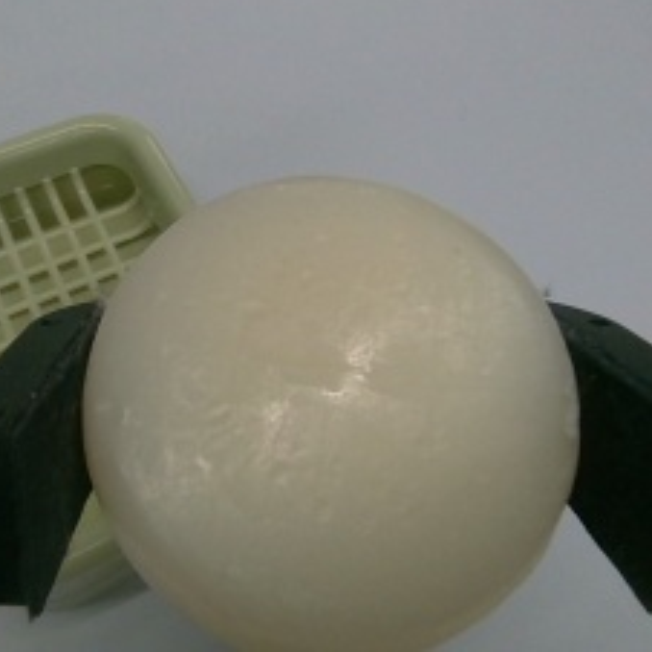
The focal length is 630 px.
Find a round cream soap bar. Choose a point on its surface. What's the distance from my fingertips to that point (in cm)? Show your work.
Where the fingertips would meet: at (301, 347), depth ≈ 11.4 cm
Round cream soap bar: at (330, 408), depth ≈ 6.5 cm
Ahead = object depth − fingertip depth = 6.5 − 11.4 = -4.9 cm
Right of the fingertips ≈ -0.1 cm
Down from the fingertips ≈ 0.3 cm
Straight-line distance = √(ahead² + right² + down²) = √((-4.9)² + (-0.1)² + 0.3²) = 4.9 cm
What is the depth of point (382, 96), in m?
0.243
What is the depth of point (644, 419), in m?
0.071
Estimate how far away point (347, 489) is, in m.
0.062
